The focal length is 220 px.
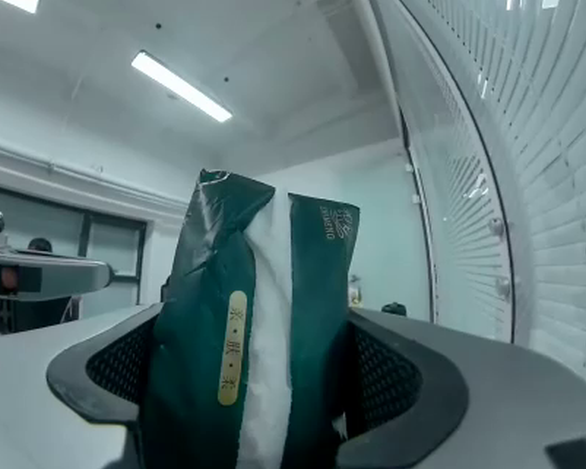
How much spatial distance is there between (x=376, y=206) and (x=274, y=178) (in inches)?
60.59

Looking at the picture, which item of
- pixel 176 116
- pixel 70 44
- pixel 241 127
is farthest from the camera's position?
pixel 241 127

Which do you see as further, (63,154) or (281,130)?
(281,130)

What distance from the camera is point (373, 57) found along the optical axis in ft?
7.64

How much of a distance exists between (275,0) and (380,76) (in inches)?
67.09

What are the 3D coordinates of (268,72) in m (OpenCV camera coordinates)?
(-0.254, -2.099, 2.389)

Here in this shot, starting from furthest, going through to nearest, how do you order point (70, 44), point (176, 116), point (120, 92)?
point (176, 116) → point (120, 92) → point (70, 44)

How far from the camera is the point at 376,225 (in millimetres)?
2419

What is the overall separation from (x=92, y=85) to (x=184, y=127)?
5.231 ft

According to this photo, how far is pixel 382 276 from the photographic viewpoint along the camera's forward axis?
2.32 metres

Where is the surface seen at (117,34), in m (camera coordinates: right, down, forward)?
(-1.845, -2.169, 1.314)

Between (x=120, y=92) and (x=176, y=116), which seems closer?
(x=120, y=92)

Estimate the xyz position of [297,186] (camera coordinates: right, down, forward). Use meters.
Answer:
(0.070, -0.659, 3.001)

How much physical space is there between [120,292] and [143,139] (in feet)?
7.83

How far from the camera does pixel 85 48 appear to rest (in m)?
1.29

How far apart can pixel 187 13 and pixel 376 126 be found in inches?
101.58

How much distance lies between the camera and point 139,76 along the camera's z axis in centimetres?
192.7

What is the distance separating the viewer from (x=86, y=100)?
181.0 centimetres

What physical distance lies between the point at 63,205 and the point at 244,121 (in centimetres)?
288.8

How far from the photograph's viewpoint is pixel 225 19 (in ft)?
5.16

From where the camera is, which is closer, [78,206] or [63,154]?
[63,154]

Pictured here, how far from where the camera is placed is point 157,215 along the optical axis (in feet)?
9.87

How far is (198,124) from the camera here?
3101 millimetres
